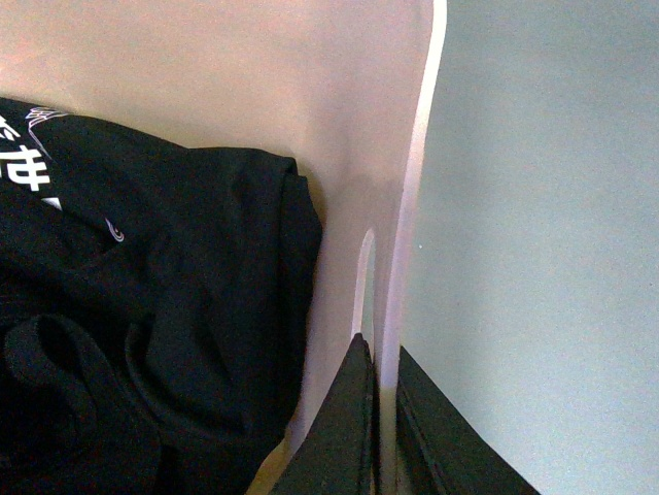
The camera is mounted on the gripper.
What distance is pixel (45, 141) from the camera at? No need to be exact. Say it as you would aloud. twenty-three centimetres
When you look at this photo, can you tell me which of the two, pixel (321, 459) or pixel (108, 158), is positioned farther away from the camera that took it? pixel (108, 158)
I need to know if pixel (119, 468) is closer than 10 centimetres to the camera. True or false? false
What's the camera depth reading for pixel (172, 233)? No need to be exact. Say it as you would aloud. twenty-one centimetres
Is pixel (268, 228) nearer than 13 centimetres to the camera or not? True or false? false
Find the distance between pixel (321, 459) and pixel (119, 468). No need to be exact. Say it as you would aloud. nineteen centimetres
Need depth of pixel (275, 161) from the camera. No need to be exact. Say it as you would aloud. twenty-one centimetres
